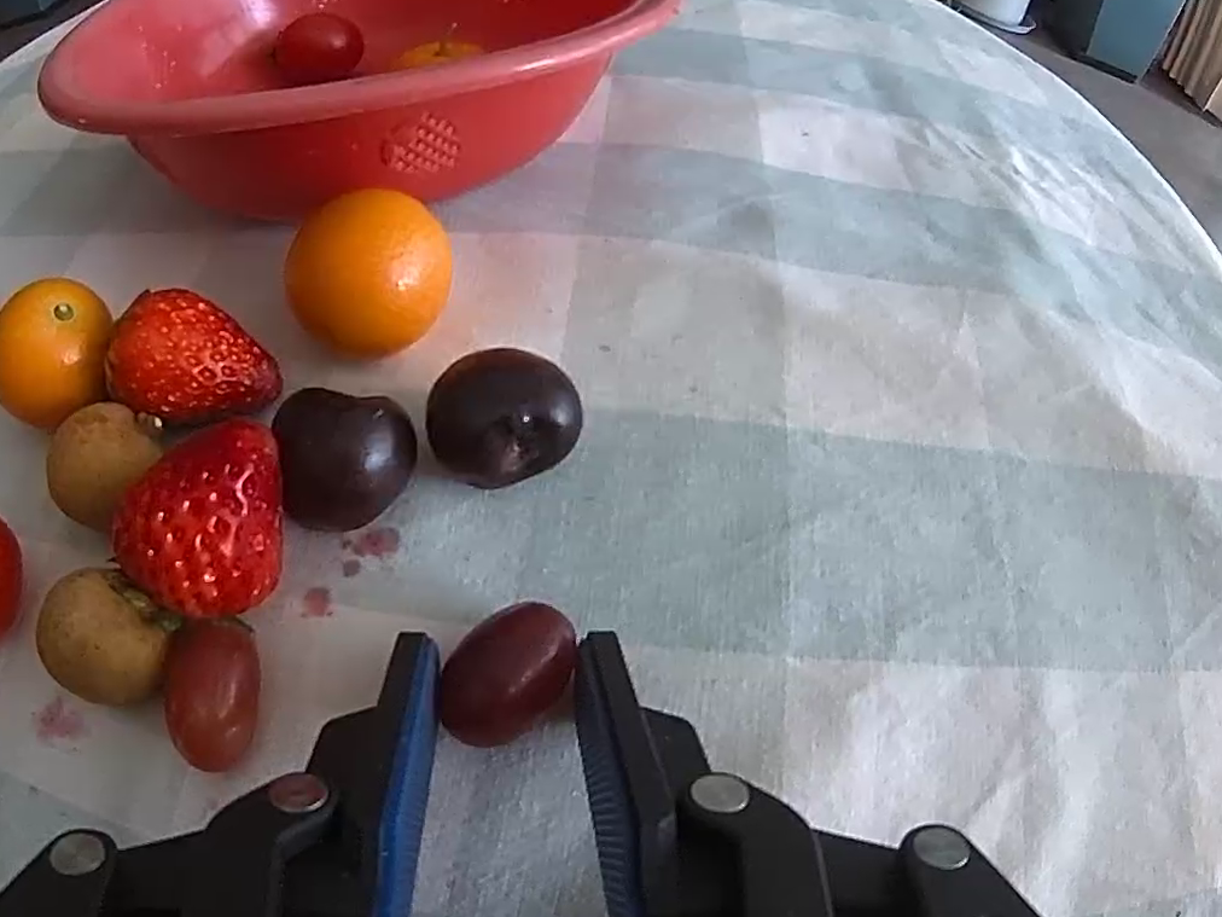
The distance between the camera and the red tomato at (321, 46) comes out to twenty-four centimetres.
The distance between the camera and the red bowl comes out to twenty-two centimetres.
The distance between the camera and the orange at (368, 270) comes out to fifteen centimetres.
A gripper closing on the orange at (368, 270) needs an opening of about four centimetres.
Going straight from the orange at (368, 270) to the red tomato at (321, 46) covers fifteen centimetres.
